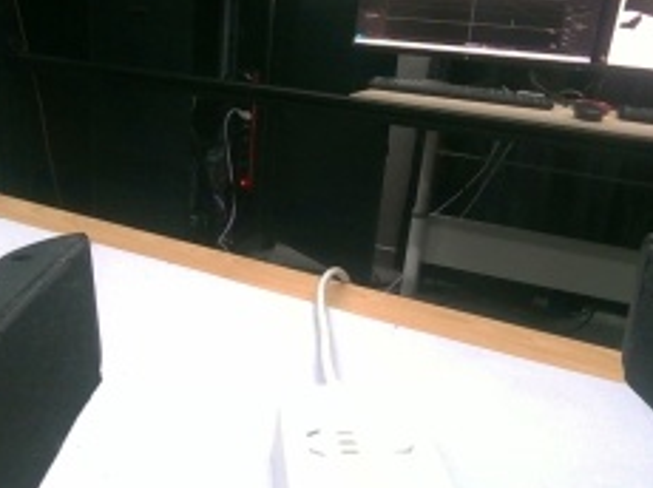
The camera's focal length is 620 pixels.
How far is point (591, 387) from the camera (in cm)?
39.8
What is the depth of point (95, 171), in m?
1.81
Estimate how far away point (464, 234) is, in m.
1.83
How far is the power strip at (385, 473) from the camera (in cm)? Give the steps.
Actual size ≈ 7.0 cm
Endpoints: (276, 473), (444, 473)
Apparent size = 444 - 276 = 168 px
Distance = focal length × actual size / apparent size = 620 × 7.0 / 168 = 25.8 cm
